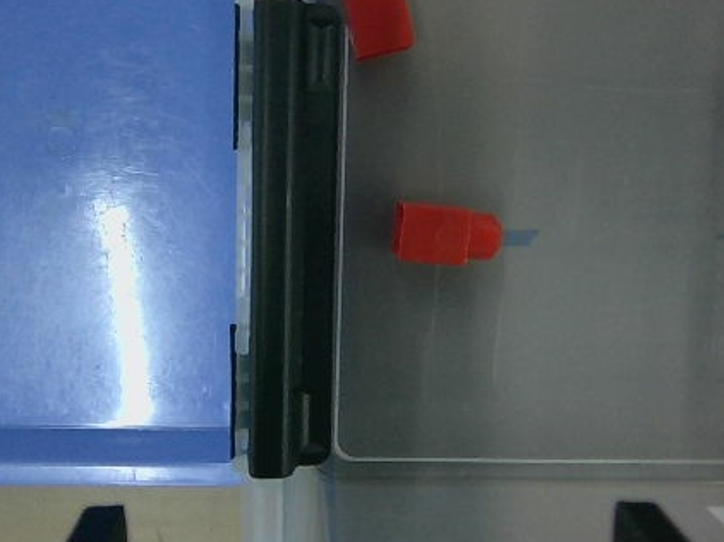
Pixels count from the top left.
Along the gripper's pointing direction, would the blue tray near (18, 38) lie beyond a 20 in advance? Nope
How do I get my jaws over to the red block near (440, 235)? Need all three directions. 2.2 in to the right, 0.9 in up, 10.9 in forward
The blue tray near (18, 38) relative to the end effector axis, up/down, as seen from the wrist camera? 5.2 in up
